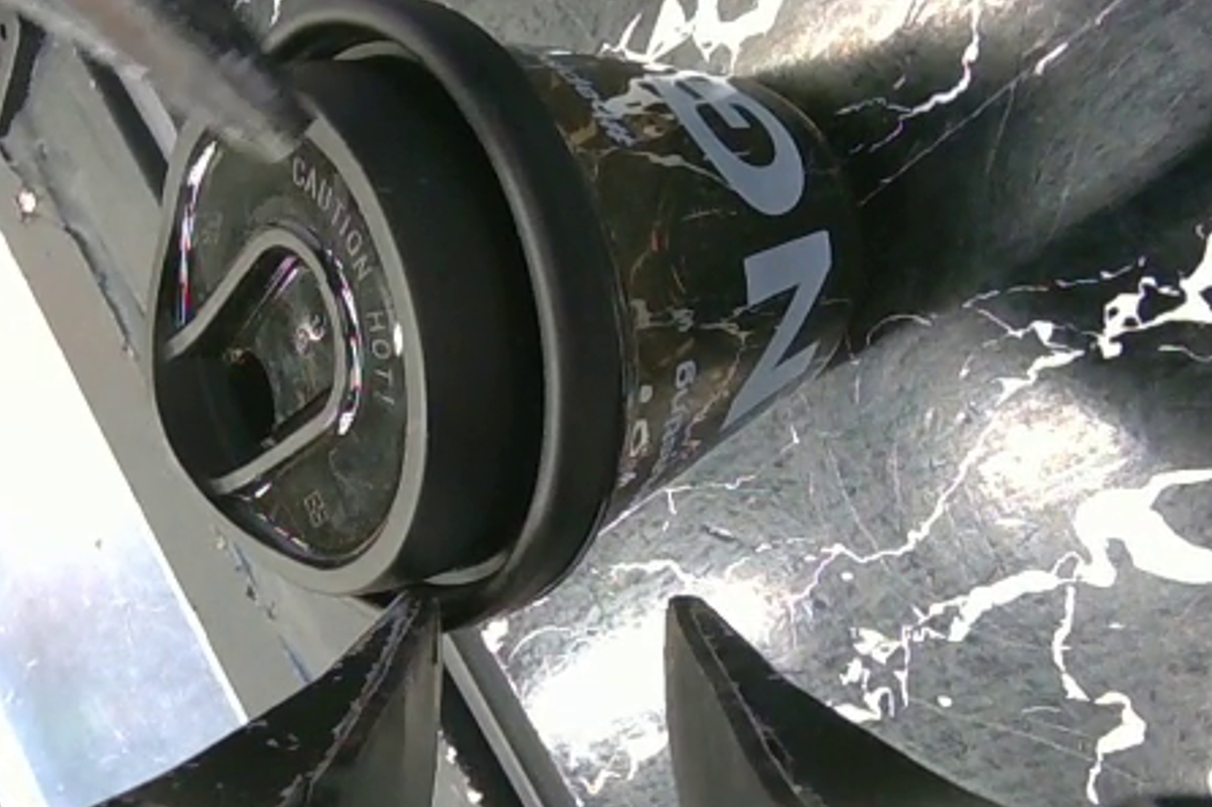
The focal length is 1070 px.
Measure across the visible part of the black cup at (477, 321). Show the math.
True span ~ 9.8 cm
Edges: (166, 244), (775, 396)
Apparent span = sqrt((775 - 166)**2 + (396 - 244)**2) = 628 px
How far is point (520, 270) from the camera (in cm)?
12.7
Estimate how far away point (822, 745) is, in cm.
9.1
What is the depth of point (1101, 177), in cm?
17.1
